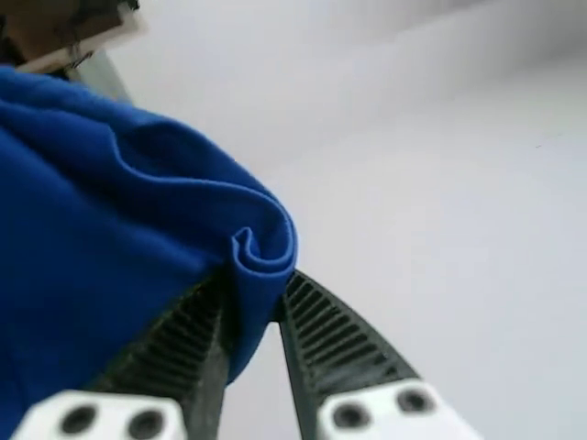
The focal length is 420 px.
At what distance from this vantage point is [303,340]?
0.335 feet

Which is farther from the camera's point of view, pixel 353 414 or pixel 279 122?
pixel 279 122

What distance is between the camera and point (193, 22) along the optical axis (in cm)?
114.0

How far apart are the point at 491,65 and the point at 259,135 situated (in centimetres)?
64.1

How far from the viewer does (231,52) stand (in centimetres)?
115.8

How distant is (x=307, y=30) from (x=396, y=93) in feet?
0.958

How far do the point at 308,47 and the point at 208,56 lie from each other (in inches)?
11.01

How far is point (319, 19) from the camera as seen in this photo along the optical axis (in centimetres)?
110.7

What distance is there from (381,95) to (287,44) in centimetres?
28.9

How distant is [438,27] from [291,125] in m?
0.453

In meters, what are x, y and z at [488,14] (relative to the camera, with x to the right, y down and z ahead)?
(0.503, -0.509, 1.055)

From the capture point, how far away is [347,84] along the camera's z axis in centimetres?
113.6

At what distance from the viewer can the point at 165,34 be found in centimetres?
115.7

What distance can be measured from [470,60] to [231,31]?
2.088 ft

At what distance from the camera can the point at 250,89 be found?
1.181 meters

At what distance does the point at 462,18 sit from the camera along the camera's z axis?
3.494 ft

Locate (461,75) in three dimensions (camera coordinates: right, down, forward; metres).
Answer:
(0.454, -0.368, 1.098)

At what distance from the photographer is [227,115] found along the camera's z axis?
1211mm

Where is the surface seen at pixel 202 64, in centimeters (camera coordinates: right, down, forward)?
(-24.3, -42.6, 117.5)
